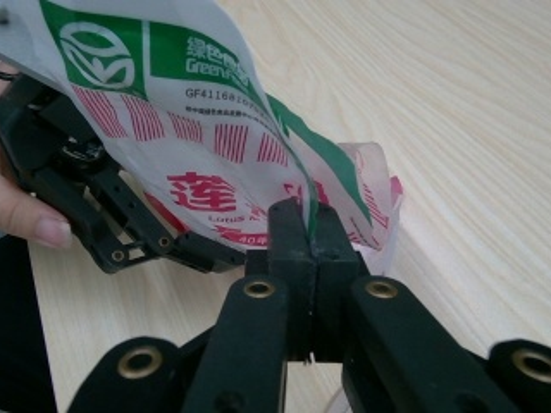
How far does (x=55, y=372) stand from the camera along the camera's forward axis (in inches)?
8.27

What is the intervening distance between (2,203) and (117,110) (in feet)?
0.329

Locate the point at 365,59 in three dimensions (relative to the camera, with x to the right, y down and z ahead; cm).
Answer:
(7.8, -12.8, 32.7)

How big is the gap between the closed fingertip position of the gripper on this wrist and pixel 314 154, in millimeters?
24

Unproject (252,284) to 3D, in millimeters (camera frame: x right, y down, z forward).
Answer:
(-5, 15, 73)

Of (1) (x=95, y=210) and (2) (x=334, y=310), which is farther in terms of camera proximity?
(1) (x=95, y=210)

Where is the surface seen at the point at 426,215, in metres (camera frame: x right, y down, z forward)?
(0.098, 0.006, 0.247)

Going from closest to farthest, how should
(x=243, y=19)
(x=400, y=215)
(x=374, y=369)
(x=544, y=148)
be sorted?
(x=374, y=369) → (x=400, y=215) → (x=544, y=148) → (x=243, y=19)

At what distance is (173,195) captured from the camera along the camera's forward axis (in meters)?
0.139

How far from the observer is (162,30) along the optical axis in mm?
79

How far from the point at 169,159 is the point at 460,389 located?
109 mm

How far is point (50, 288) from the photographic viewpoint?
0.237 m

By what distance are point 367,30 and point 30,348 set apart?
0.394m

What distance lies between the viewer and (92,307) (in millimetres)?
229

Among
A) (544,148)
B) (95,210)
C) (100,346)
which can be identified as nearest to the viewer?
(95,210)

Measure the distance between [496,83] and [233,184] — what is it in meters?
0.276

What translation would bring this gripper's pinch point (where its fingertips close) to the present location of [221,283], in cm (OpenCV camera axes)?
(-4.0, 4.1, 12.0)

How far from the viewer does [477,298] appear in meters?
0.218

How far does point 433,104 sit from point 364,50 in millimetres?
82

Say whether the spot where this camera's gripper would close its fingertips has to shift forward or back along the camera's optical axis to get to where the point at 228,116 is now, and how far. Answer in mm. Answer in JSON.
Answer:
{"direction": "back", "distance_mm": 19}

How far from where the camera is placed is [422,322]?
0.063 meters

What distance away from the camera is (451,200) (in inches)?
9.90

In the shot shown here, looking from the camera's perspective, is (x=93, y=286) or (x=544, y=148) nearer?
(x=93, y=286)

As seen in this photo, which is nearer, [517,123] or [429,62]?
[517,123]

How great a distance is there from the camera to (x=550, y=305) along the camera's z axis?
21.3 cm

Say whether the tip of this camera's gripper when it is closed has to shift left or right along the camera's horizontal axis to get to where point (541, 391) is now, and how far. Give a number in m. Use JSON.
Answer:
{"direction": "right", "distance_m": 0.030}

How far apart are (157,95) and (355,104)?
231 millimetres
